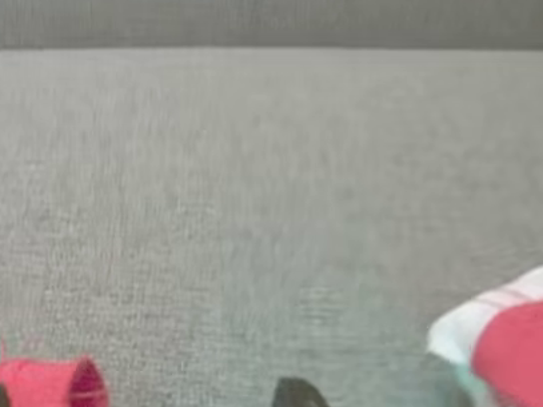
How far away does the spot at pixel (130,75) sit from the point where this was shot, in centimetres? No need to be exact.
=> Close to 23 cm.
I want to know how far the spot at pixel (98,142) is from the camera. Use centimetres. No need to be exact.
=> It's 19 cm away.
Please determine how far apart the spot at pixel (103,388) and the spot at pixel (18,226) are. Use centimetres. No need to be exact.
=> The distance is about 6 cm.
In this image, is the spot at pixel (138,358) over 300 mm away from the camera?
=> No
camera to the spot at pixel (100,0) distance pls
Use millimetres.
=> It's roughly 346 mm from the lens.
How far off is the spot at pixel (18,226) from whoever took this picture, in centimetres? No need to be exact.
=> 16 cm, roughly.
